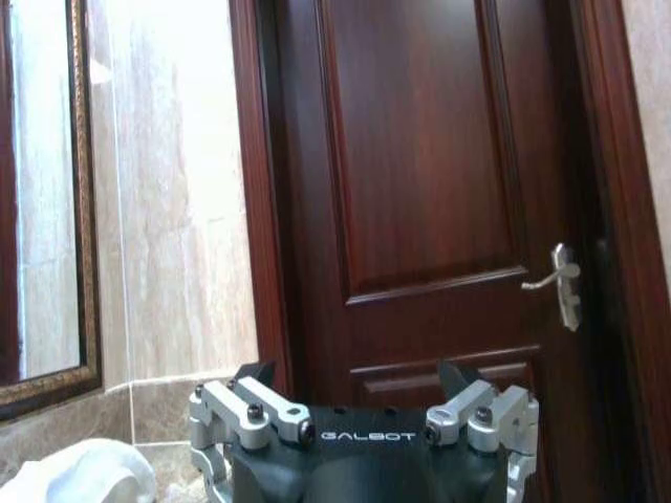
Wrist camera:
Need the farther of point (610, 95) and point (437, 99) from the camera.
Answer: point (437, 99)
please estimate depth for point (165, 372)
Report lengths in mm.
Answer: 884 millimetres
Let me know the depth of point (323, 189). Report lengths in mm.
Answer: 899 millimetres
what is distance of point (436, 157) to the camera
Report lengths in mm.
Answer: 833 millimetres
